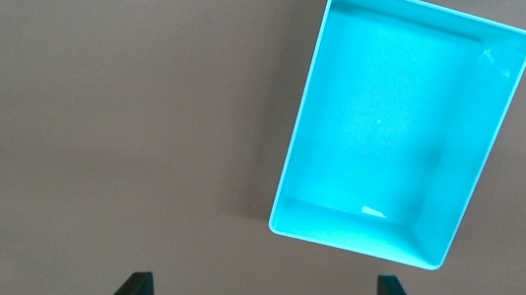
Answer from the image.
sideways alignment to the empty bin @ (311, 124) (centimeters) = 4.1 to the right
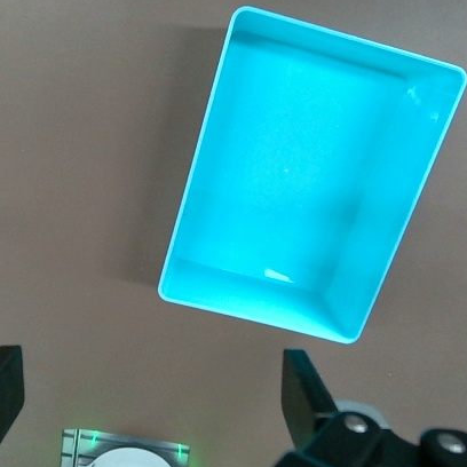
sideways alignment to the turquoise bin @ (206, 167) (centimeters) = 4.1 to the right
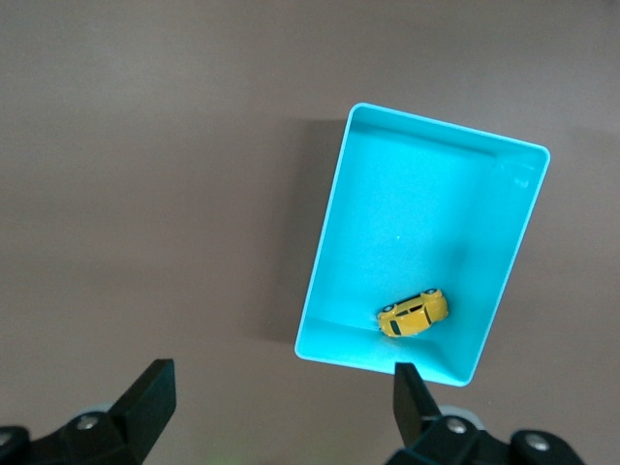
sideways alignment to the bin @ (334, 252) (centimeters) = 4.7 to the right
